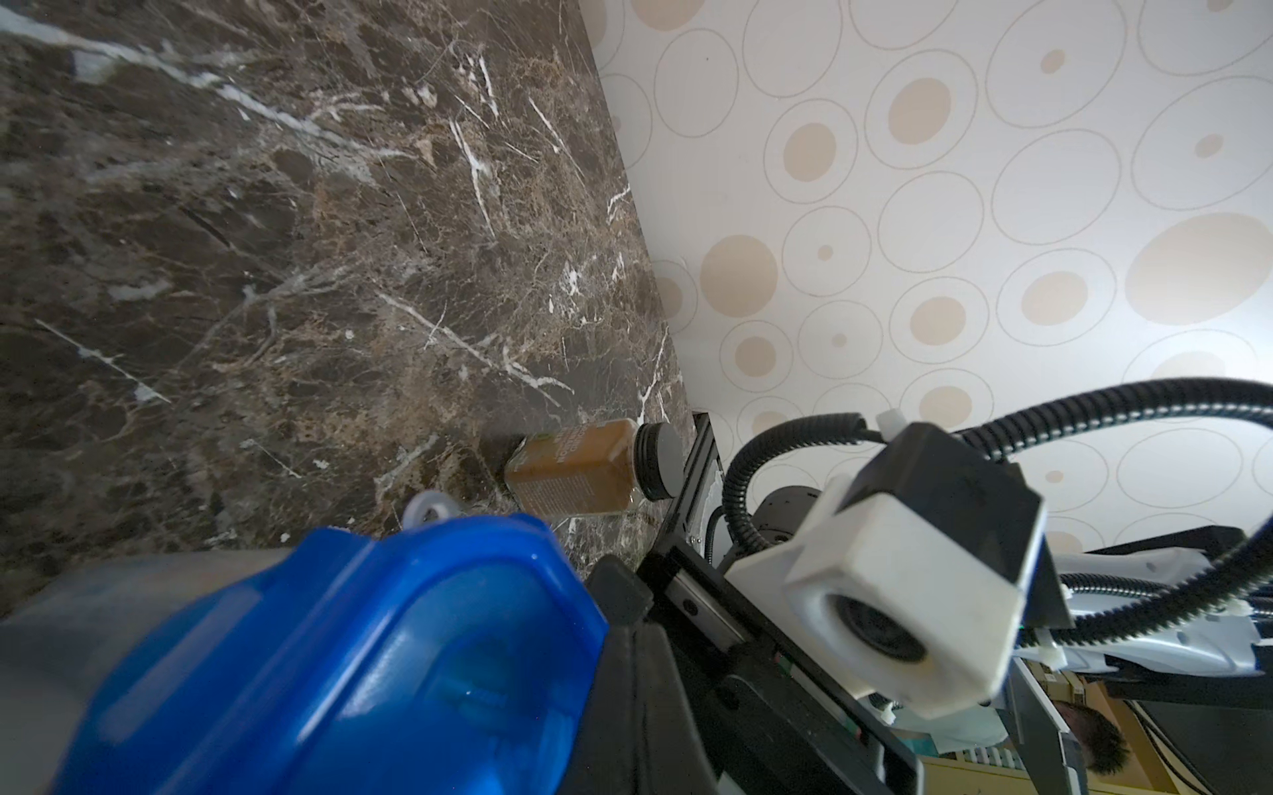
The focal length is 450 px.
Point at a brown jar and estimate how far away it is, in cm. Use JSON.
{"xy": [581, 470], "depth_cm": 26.0}
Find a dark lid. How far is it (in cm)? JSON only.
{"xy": [656, 448], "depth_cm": 24.6}
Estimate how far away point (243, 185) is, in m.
0.178
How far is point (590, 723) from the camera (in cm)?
6.7
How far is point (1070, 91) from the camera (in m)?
0.441
